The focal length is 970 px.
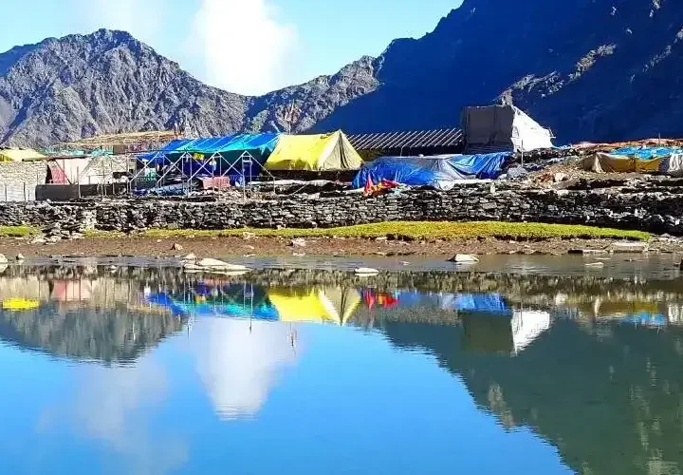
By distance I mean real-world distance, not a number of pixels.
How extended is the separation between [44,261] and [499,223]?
16028mm

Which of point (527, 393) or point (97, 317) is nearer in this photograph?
point (527, 393)

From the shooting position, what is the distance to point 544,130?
6112 centimetres

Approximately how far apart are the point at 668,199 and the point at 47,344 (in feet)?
77.2

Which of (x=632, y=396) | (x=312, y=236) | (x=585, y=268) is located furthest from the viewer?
(x=312, y=236)

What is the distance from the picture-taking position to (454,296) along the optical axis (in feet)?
72.9

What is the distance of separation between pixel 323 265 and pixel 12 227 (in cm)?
1869

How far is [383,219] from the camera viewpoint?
38.6 metres

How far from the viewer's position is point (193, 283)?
25828mm

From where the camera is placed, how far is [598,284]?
2361cm

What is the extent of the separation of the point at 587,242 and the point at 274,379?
2001cm

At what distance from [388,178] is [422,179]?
5.71ft

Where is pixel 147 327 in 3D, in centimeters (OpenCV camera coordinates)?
(-378, 175, 1897)

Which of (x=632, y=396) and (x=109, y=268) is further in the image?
(x=109, y=268)

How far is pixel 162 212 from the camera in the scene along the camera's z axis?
40844 millimetres

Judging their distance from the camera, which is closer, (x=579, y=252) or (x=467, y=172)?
(x=579, y=252)

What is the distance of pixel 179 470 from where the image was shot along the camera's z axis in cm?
1027

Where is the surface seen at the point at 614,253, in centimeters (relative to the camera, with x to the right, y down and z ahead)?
(846, 49, 3017)

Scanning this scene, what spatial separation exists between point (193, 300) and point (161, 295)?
1.24 metres

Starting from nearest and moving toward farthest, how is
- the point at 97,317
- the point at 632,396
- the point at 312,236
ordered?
1. the point at 632,396
2. the point at 97,317
3. the point at 312,236

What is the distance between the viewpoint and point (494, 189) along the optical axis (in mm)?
38656

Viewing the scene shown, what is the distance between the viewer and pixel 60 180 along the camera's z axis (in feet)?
191

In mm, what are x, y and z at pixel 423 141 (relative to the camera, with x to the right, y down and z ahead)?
(5367, -6298, 63594)
